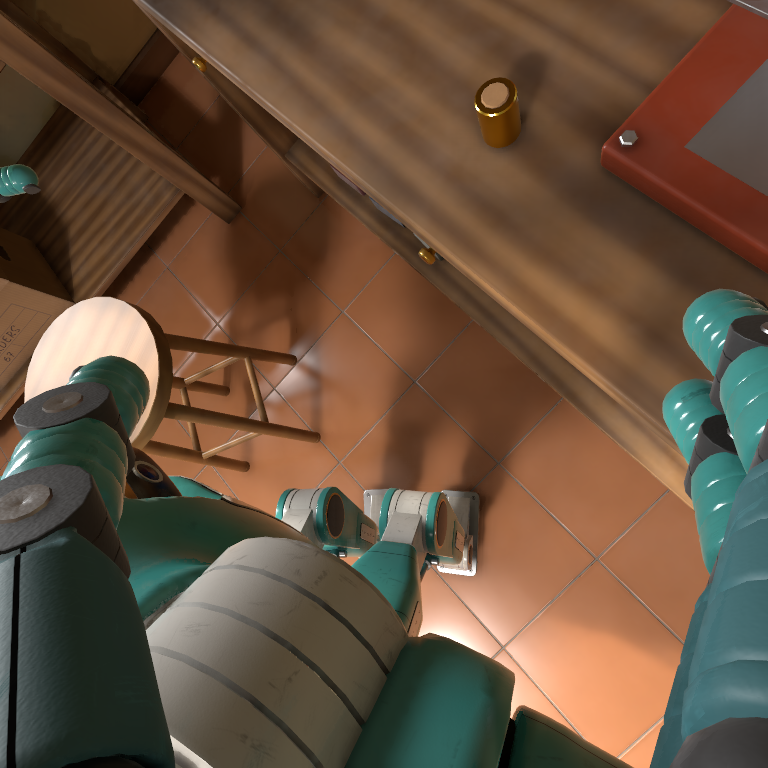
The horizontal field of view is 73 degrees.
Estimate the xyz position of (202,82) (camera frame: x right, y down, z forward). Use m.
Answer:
(-0.632, -1.051, 1.794)

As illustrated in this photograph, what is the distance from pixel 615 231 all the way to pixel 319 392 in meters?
1.108

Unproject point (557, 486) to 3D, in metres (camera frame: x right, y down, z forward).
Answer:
(0.412, 0.244, 1.223)

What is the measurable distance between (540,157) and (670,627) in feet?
3.543

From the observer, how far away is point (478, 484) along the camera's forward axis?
4.219 ft

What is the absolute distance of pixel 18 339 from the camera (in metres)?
1.486

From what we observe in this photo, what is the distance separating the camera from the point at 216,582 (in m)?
0.197

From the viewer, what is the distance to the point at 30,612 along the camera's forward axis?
0.060 metres

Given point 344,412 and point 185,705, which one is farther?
point 344,412

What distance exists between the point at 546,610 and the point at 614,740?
0.285 metres

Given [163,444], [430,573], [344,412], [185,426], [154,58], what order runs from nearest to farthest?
[163,444], [430,573], [344,412], [185,426], [154,58]

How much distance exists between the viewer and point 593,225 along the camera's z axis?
0.444m

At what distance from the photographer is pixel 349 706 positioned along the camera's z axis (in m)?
0.173

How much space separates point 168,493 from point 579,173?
16.99 inches

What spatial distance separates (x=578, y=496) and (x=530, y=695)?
465 mm

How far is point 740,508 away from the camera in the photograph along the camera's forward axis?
63mm

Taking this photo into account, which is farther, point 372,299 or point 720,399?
point 372,299

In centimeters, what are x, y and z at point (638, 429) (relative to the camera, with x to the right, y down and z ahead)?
(48.7, 8.7, 98.6)

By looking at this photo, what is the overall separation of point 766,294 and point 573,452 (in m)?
0.875

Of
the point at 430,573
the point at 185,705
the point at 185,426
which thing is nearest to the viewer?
the point at 185,705

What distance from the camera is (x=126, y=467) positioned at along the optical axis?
0.106 metres

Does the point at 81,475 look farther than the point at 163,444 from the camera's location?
No

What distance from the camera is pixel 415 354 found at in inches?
54.69
